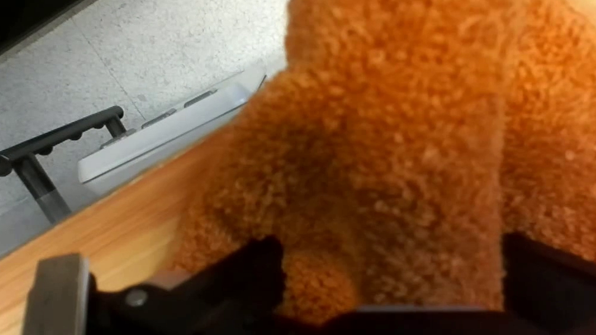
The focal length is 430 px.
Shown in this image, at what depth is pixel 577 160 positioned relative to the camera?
117mm

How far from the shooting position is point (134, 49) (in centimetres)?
69.0

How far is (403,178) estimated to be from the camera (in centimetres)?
10.4

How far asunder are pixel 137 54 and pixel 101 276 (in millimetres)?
620

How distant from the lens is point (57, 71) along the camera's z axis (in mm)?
697

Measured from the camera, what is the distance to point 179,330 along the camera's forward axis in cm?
8.2

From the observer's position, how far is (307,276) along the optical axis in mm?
120

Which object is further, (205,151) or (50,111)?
(50,111)

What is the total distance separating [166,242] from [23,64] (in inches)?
27.78

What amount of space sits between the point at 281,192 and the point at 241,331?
4.4cm

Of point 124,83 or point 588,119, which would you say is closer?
point 588,119

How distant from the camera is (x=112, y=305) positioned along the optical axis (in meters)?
0.091

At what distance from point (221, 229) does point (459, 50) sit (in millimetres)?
77

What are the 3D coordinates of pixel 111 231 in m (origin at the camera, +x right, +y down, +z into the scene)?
(-0.059, 0.020, 0.138)

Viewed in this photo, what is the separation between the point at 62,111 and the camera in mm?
713

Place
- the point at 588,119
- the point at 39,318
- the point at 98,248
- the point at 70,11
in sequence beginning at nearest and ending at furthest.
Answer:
1. the point at 39,318
2. the point at 588,119
3. the point at 98,248
4. the point at 70,11

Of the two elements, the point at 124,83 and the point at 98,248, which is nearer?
the point at 98,248

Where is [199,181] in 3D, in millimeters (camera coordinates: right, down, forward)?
(-30, 4, 133)

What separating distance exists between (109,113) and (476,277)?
430 millimetres

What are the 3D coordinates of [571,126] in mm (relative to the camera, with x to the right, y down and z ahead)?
(73, -11, 115)

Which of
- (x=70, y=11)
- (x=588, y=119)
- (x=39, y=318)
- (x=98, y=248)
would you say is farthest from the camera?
(x=70, y=11)

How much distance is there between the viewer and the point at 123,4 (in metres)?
0.672
